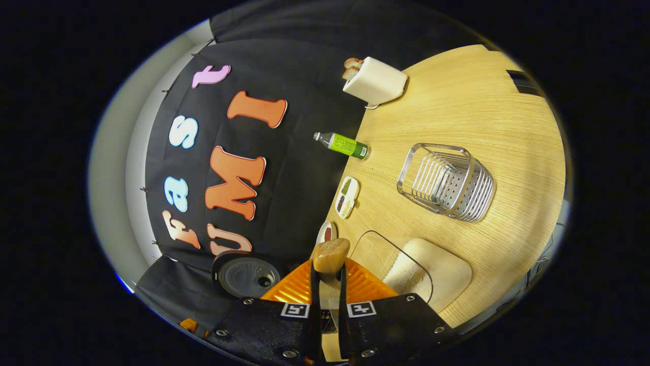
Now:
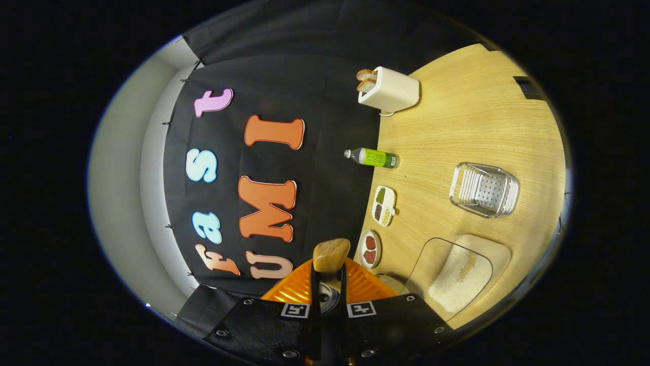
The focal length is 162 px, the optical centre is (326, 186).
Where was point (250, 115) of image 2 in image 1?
[239, 90]
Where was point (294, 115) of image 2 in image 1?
[279, 96]
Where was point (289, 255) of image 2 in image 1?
[249, 234]
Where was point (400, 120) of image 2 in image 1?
[382, 113]
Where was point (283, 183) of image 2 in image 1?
[254, 159]
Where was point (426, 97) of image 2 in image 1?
[410, 91]
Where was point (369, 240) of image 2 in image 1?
[327, 232]
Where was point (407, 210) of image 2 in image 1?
[366, 204]
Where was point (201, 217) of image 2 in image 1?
[173, 183]
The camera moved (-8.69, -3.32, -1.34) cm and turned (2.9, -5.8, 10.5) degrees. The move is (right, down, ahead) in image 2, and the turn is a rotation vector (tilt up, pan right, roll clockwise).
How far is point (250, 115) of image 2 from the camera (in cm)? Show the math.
Same point in image 1: (239, 90)
Lens distortion: too large to triangulate
Depth ≈ 68.0 cm
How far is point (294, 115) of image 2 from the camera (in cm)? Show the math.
Same point in image 1: (279, 96)
Lens distortion: too large to triangulate
Depth ≈ 70.9 cm
